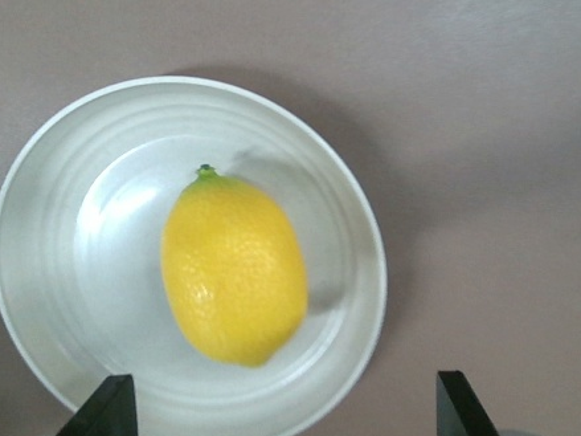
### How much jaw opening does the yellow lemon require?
2.7 inches

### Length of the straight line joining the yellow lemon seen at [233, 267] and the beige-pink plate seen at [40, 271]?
5.3 inches

